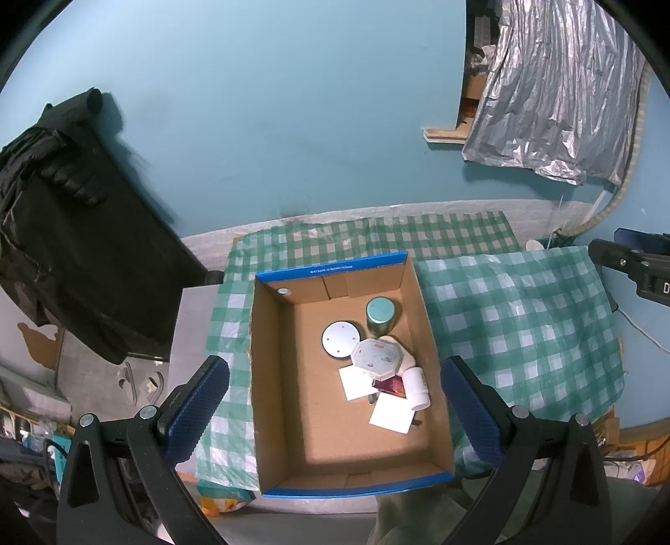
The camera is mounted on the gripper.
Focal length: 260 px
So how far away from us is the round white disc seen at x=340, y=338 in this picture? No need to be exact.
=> Approx. 0.39 metres.
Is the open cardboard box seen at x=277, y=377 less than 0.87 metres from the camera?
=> Yes.
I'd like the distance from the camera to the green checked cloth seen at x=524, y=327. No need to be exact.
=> Approx. 0.38 metres.
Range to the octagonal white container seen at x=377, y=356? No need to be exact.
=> Approx. 0.35 metres.
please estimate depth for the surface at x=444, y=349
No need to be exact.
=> Approx. 0.39 metres.
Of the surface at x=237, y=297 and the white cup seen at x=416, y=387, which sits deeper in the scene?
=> The surface at x=237, y=297.
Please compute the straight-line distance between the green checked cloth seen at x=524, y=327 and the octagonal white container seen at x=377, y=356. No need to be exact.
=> Approx. 0.30 metres.
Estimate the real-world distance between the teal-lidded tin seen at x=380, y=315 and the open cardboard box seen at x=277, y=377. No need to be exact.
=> Approx. 0.19 metres.
